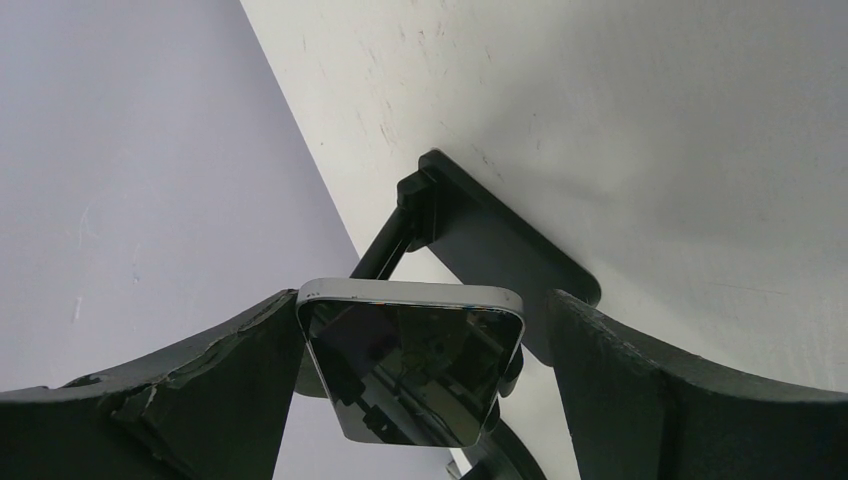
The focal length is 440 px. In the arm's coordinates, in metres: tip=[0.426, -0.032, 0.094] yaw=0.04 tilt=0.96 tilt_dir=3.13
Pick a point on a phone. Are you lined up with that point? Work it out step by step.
Phone: at (413, 344)
Where the gripper would land, going straight down: (425, 297)
Gap right in the image: about 0.011 m, ignoring height (the point only appears left of the landing spot because of the viewpoint)
Gap up in the image: about -0.002 m
Image right, in the arm's axes = (cos(yaw), sin(yaw)) = (cos(0.04), sin(0.04)) = (0.999, 0.040)
Image up, in the arm's axes = (-sin(yaw), cos(yaw)) = (-0.040, 0.999)
Move = gap right * image right + gap up * image up = 0.011 * (0.999, 0.040) + (-0.002) * (-0.040, 0.999) = (0.011, -0.002) m
Target = tip + move = (0.426, -0.032) + (0.011, -0.002) = (0.437, -0.034) m
Length of the move = sqrt(0.011^2 + (-0.002)^2) = 0.011 m
Lined up (within 0.02 m)? 0.011 < 0.02, so yes
